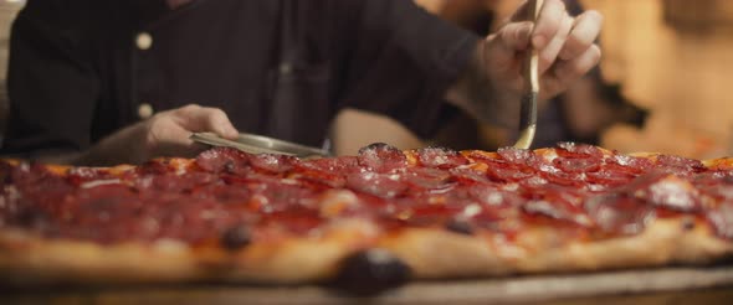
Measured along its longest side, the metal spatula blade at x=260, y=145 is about 150 mm.
